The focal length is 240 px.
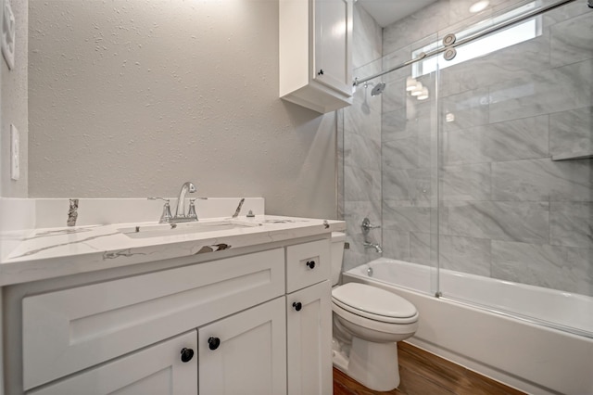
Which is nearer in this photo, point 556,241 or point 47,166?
point 47,166

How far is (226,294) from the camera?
2.05ft

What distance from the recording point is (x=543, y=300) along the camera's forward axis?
160 centimetres

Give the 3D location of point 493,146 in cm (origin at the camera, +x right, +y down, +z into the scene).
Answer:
(154, -39, 187)

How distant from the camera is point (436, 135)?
203 centimetres

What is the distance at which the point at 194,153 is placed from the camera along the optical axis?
1.09m

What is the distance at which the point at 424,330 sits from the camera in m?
1.55

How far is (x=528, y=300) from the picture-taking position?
5.39 ft

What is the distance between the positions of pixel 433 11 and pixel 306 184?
196cm

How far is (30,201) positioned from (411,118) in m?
2.43

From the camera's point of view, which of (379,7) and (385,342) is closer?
(385,342)

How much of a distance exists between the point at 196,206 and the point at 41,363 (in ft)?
2.40

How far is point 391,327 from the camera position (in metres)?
1.15

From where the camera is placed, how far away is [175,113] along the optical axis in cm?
103

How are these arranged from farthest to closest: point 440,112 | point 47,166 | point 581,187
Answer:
point 440,112 > point 581,187 > point 47,166

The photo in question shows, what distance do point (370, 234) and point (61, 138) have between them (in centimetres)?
203

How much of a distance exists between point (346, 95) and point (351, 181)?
0.71 m

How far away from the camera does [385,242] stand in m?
2.27

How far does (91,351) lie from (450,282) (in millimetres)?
2198

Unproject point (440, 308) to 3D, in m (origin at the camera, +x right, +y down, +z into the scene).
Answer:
(0.90, 0.69, 1.49)

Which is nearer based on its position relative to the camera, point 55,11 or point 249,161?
point 55,11

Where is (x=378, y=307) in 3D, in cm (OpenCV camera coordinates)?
(43, 58, 126)

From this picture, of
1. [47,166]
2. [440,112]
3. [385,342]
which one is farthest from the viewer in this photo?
[440,112]
